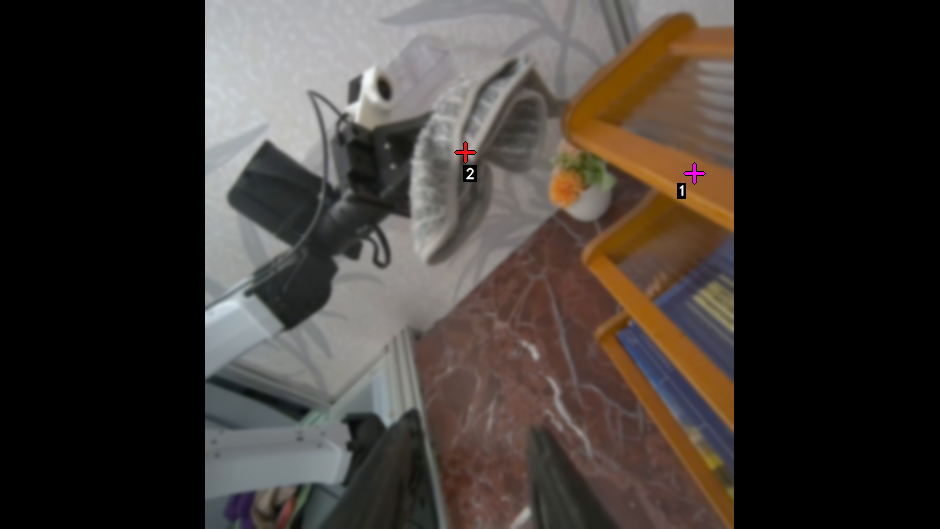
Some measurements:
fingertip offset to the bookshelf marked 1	right: 4.5 inches; up: 2.4 inches; forward: 3.6 inches
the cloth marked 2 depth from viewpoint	8.6 inches
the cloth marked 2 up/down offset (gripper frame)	up: 2.4 inches
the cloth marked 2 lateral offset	left: 0.1 inches
